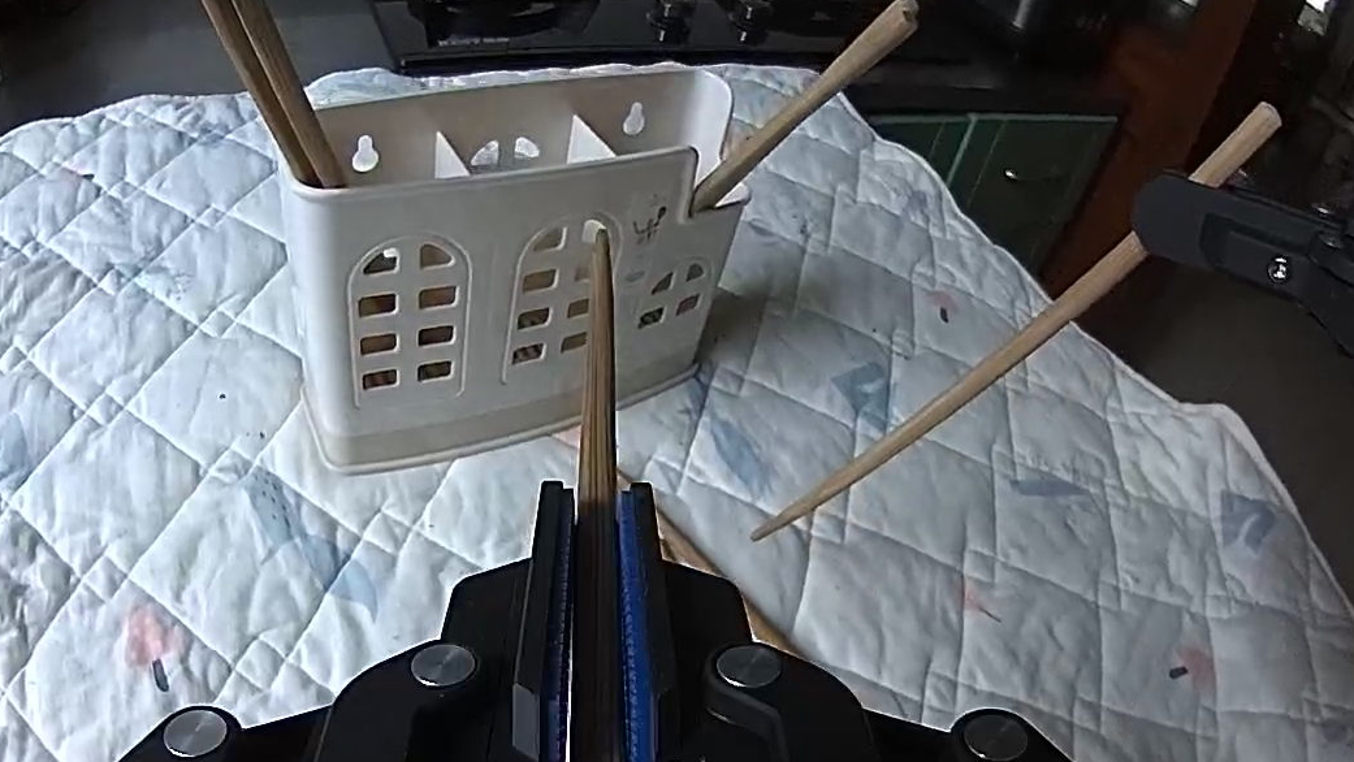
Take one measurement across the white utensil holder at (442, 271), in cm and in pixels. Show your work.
True size ≈ 15.2 cm
Opposite edges: (500, 85), (542, 432)
Apparent size = √((542 − 500)² + (432 − 85)²) = 350 px
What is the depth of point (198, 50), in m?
0.665
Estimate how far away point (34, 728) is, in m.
0.209
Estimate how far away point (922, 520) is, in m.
0.353
